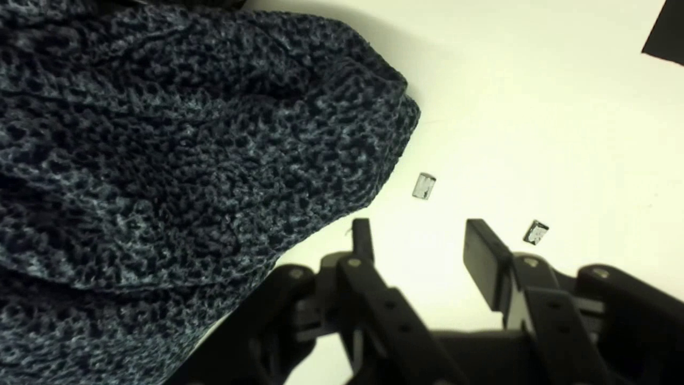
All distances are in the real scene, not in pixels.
> How much is the distance from the spot at (45,232) to the spot at (643,188)?
It comes to 52.5 cm.
> In this picture, how far from the camera is the spot at (196,305)?
Its depth is about 32.8 cm.
> Work out which of the spot at (544,37) and the spot at (445,352) is closer to the camera.
the spot at (445,352)
> Straight-line distance, the spot at (0,274) to the spot at (445,352)?
Somewhere around 30.1 cm.
> Is the spot at (45,232) nearer to the point the photo was taken from than the spot at (643,188)?
Yes
> Can you tell me which is farther away, the spot at (596,282) or the spot at (0,274)?
The spot at (0,274) lies farther out.
